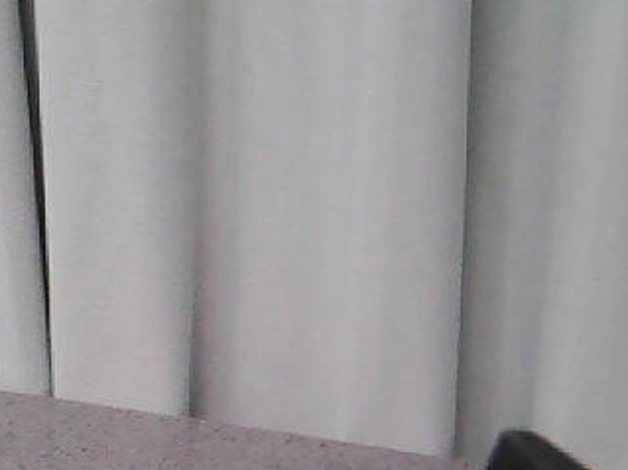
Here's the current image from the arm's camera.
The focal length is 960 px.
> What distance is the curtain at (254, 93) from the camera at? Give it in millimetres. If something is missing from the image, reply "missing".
588
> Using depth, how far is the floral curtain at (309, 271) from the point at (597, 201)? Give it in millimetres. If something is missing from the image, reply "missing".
missing
